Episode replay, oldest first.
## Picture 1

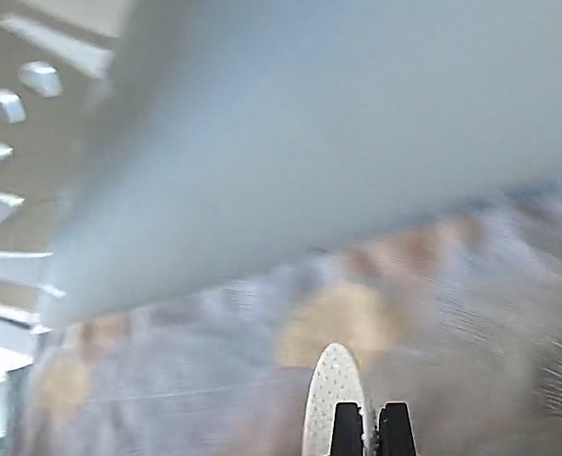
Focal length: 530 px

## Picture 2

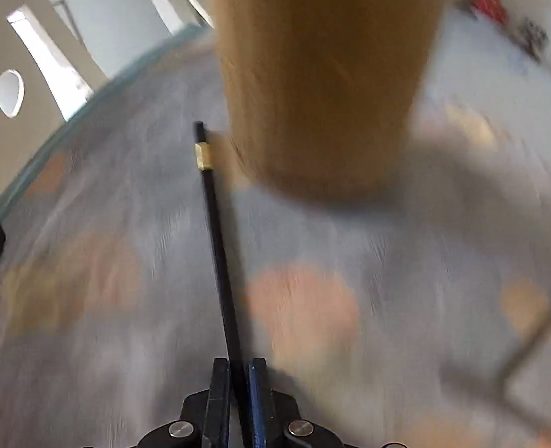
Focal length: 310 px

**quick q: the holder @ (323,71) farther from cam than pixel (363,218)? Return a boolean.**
False

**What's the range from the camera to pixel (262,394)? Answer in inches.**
3.4

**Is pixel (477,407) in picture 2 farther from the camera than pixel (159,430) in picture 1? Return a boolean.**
False

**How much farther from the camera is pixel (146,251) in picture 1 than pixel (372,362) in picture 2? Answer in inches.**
7.7

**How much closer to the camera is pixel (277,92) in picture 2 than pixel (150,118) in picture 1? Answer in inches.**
11.2

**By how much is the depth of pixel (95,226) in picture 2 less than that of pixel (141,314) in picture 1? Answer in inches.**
5.3

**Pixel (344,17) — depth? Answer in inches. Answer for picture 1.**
12.0

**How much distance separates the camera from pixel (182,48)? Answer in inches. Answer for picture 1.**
16.3

